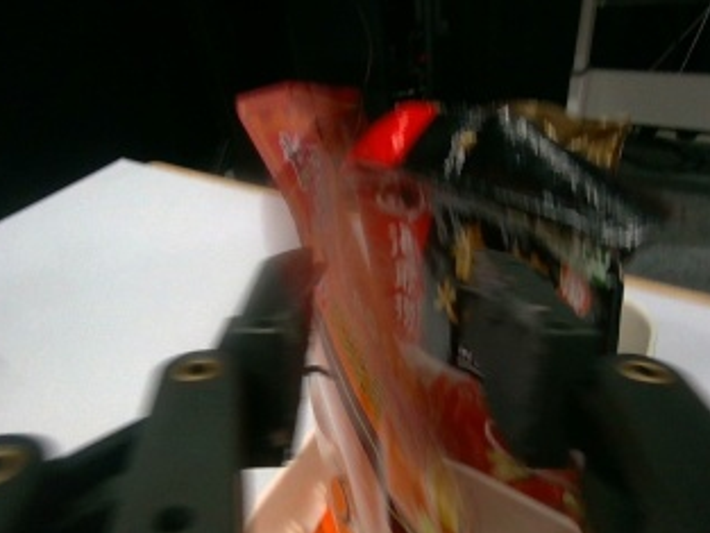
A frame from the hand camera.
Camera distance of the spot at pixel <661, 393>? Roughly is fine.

0.06 m

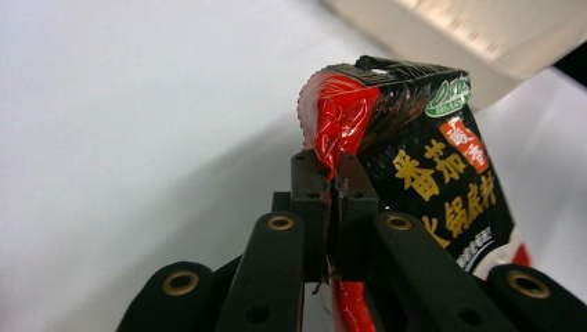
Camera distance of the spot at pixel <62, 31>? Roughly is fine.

0.23 m

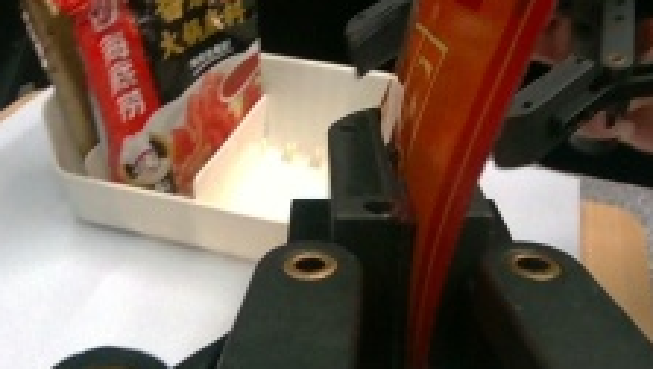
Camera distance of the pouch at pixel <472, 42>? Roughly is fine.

0.07 m

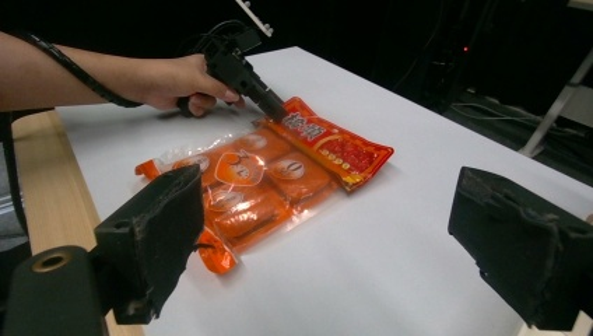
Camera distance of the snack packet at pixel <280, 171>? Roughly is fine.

0.34 m

